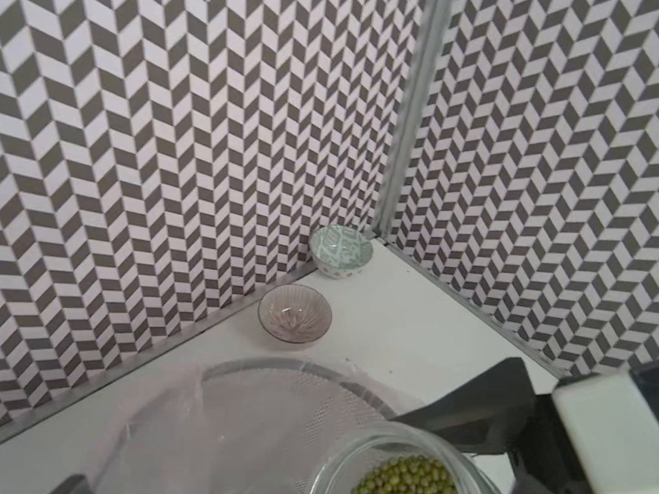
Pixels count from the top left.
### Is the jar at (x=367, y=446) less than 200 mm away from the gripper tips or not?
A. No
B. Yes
B.

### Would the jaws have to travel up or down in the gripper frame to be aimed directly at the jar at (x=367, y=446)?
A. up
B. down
B.

